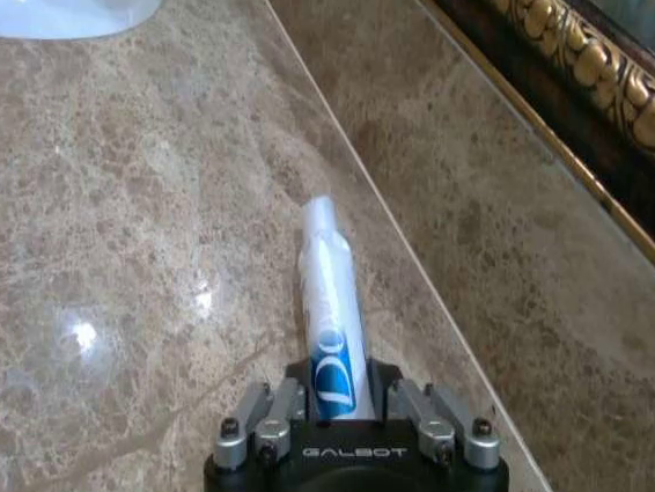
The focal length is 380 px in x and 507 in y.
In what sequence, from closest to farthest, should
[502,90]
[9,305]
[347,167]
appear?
[9,305]
[502,90]
[347,167]

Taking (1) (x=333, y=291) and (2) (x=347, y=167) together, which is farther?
(2) (x=347, y=167)

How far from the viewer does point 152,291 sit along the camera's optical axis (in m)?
0.23

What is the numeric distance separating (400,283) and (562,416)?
0.13m

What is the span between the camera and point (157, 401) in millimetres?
199

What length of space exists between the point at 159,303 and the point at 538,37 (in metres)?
0.26

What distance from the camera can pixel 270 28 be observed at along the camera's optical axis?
48.0 cm

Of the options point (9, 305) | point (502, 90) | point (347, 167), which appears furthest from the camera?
point (347, 167)

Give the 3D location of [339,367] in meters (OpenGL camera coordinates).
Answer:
(0.006, -0.049, -0.203)

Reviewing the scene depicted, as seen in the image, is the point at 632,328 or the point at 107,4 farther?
the point at 107,4

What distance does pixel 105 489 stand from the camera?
171 mm

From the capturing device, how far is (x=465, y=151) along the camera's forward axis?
0.950ft

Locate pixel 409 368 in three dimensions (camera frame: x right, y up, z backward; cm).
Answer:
(5.8, -6.6, -27.0)

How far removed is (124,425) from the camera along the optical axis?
188 mm

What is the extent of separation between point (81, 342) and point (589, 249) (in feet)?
0.97

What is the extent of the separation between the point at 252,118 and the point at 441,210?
18.8 cm

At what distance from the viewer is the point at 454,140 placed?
0.973 ft

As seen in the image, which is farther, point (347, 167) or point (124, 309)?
point (347, 167)

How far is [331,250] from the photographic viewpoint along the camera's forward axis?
0.834 ft

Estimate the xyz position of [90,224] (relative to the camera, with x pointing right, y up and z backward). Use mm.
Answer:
(-153, 11, -241)

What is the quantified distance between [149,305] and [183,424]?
61mm

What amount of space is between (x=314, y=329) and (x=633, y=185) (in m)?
0.18

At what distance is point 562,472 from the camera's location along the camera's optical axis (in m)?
0.24
